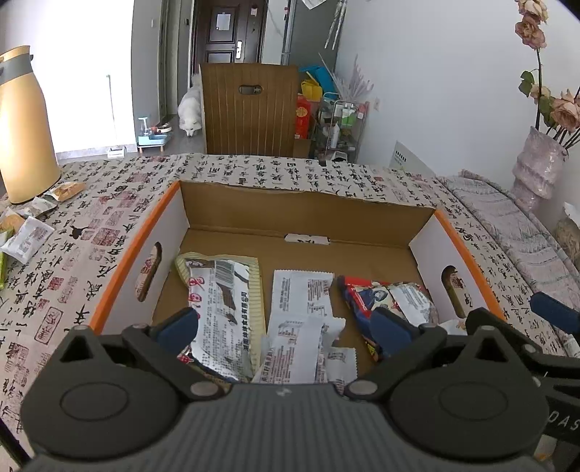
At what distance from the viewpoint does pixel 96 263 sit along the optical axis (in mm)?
270

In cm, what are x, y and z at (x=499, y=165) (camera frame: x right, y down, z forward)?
(73.7, -26.6, 68.5)

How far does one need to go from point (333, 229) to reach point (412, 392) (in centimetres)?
29.1

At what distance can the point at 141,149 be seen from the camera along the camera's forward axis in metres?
2.312

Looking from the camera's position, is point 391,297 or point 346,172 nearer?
point 391,297

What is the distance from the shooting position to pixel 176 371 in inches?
2.50

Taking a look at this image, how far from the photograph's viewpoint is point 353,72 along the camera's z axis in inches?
76.93

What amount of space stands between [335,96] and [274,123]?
1.446 meters

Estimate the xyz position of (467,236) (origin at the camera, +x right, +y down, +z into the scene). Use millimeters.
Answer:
(325, -11, 405)

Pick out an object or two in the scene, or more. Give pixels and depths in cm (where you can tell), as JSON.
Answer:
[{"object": "yellow thermos jug", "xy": [21, 127]}, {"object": "red-blue packet", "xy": [381, 297], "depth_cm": 24.8}, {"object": "white packet", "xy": [300, 309], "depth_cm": 24.6}, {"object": "orange-rimmed cardboard box", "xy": [137, 247], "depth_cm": 20.7}, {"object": "silver-cream packet", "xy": [221, 290], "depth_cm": 24.5}]

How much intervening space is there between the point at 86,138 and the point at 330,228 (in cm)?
295.4

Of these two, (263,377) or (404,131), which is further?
(404,131)

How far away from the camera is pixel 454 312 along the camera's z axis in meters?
0.242

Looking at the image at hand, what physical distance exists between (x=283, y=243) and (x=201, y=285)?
0.130 m

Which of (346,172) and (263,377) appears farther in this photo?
(346,172)

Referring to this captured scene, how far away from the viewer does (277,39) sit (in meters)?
3.415

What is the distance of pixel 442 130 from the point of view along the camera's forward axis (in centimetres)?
98.6

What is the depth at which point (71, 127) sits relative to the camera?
1.970 m
